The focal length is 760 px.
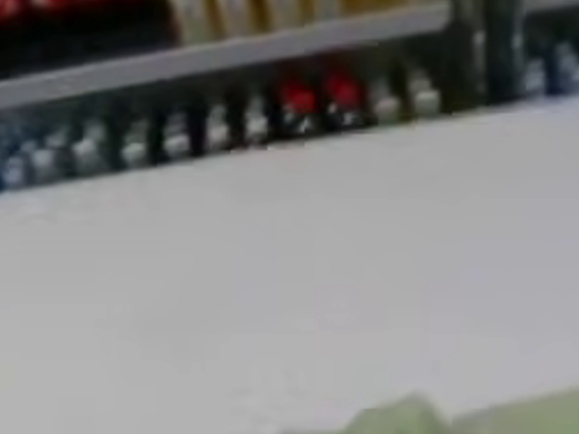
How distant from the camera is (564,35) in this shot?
1450 millimetres

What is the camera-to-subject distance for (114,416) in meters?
0.338

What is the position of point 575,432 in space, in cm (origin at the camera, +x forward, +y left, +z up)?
(27.9, -10.9, -8.2)

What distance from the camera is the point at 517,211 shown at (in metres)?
0.437

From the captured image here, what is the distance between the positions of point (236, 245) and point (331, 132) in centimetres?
88.6

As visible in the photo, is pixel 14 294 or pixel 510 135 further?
pixel 510 135

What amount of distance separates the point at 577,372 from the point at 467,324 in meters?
0.057

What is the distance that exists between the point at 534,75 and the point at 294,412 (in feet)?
3.724

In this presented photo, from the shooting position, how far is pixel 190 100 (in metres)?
1.502

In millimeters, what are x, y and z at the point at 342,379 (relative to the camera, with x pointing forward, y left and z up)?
(335, -24, -73)

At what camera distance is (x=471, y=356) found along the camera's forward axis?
0.333 metres

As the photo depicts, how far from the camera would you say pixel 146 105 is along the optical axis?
1.501m

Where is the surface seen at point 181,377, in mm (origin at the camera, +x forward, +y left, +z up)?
(354, 51, -76)

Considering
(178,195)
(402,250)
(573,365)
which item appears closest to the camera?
(573,365)

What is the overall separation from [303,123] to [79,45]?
0.382 metres

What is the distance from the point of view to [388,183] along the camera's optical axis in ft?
1.614

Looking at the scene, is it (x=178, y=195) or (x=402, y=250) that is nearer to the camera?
(x=402, y=250)

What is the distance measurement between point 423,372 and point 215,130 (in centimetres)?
102.5

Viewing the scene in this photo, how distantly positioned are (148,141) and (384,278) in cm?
103.2

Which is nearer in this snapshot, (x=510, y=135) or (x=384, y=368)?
(x=384, y=368)

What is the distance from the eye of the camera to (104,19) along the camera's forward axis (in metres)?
1.243

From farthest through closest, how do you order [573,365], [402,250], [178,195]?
[178,195] > [402,250] > [573,365]

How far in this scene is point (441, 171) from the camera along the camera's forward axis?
0.496m
